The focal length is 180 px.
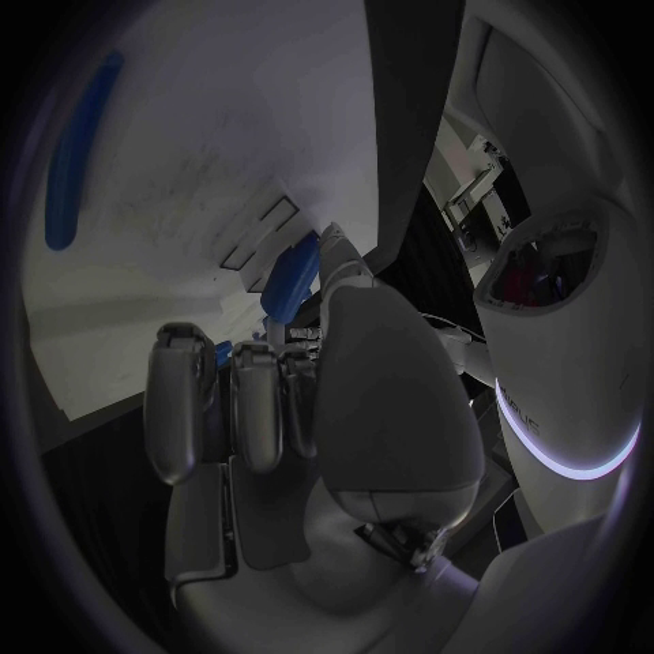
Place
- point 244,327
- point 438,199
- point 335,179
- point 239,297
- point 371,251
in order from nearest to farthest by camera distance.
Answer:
point 335,179
point 239,297
point 244,327
point 371,251
point 438,199

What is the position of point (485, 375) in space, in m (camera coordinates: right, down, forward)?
(0.451, 0.108, 0.381)

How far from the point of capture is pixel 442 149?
85.1cm

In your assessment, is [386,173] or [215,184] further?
[386,173]

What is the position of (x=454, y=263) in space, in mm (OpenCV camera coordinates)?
(953, -365, 1095)

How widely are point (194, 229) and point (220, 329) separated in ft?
0.495

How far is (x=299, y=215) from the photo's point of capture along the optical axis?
113 mm

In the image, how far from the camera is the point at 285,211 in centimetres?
10.3

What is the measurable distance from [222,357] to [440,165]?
1.488 metres

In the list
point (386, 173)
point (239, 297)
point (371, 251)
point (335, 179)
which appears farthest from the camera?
point (371, 251)

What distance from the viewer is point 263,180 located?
0.089 m

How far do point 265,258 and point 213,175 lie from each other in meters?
0.064

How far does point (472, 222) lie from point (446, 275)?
1.382 ft

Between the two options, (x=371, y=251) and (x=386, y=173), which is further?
(x=371, y=251)

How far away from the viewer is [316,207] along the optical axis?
0.140 meters

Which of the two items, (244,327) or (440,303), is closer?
(244,327)

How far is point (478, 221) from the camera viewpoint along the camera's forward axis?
96.5 centimetres

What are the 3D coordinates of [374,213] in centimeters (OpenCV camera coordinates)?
(6.5, -11.4, 20.9)

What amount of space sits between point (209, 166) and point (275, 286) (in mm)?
83

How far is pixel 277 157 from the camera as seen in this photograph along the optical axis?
0.081m

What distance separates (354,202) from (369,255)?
220mm

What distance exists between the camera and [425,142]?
0.410ft

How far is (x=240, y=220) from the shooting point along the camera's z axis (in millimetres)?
100
